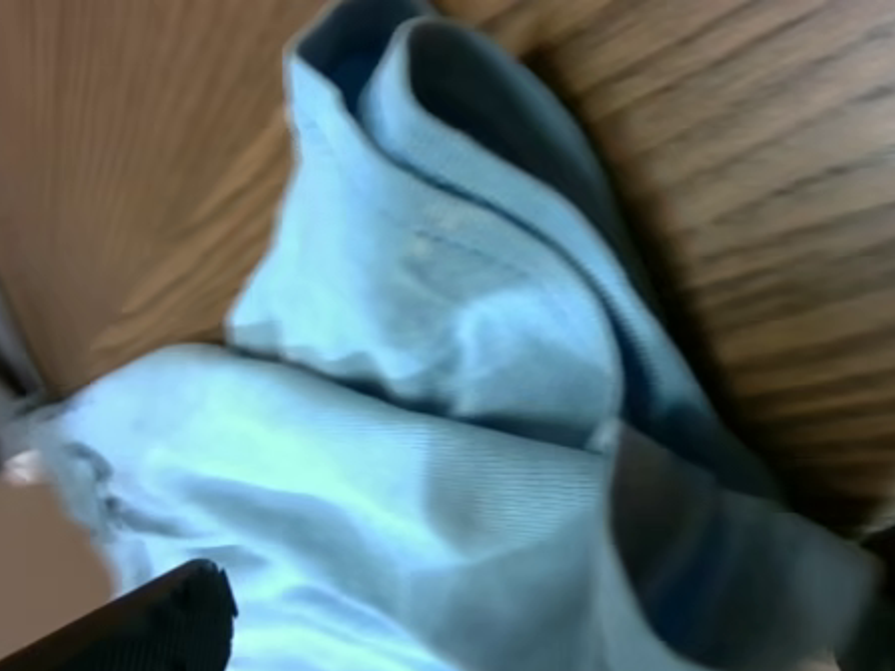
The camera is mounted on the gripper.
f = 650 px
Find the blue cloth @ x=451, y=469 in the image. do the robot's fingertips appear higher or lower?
lower
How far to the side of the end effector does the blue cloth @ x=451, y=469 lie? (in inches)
0.6 left
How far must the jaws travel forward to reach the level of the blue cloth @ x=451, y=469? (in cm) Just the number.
3.5
